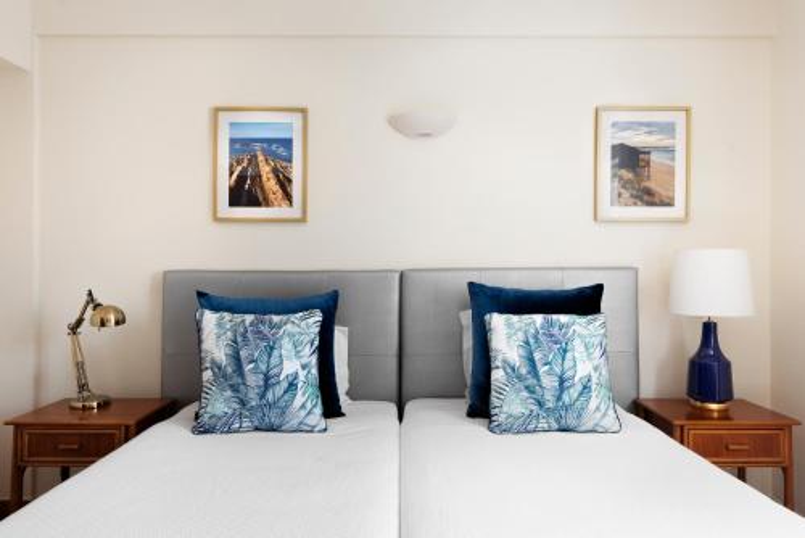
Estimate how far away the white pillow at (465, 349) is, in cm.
249.8
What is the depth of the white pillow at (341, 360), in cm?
247.7
